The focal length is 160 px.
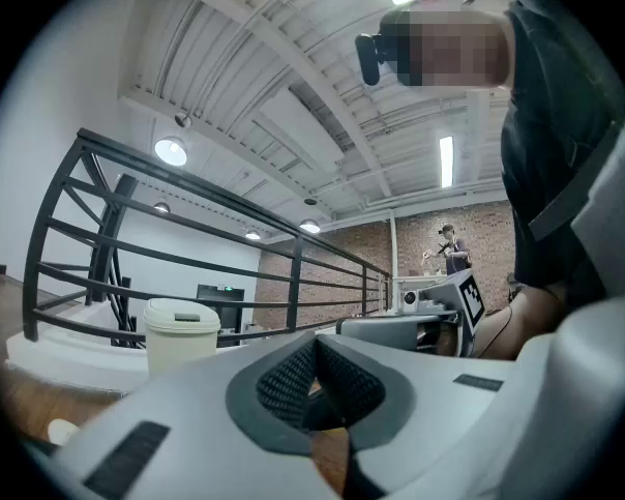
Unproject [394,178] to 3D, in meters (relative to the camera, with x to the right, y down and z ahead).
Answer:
(2.007, -1.770, 3.385)

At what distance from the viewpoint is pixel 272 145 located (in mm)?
3013

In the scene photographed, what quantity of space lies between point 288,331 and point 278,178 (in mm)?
3612

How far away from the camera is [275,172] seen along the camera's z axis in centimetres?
363.3

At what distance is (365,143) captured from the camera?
2.413m

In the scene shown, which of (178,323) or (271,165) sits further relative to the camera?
(271,165)

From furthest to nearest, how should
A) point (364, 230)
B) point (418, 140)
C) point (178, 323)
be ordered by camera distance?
point (364, 230) > point (418, 140) > point (178, 323)

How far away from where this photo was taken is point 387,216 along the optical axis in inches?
157.32

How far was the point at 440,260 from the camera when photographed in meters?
3.107

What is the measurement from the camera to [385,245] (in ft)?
13.328

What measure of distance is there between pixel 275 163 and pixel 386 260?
3789 millimetres

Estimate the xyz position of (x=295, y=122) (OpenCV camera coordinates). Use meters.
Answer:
(-0.277, -2.009, 2.073)

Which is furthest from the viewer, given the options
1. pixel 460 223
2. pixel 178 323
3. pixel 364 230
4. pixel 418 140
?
pixel 364 230

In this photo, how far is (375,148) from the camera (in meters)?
2.747

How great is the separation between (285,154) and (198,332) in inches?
148.45

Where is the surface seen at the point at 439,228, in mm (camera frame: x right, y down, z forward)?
(3187, -569, 3271)

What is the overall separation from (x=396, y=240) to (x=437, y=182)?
73.03 inches

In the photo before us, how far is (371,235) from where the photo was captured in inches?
172.10

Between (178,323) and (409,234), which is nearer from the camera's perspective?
(178,323)

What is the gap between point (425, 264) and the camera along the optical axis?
10.824 feet

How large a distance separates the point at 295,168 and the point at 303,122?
157.9 centimetres

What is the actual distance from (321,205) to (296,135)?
2.642 meters
